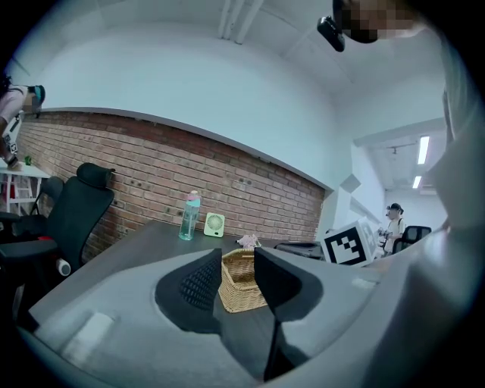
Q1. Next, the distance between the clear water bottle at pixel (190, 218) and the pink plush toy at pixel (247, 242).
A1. The pink plush toy at pixel (247, 242) lies at a distance from the clear water bottle at pixel (190, 218) of about 35.3 cm.

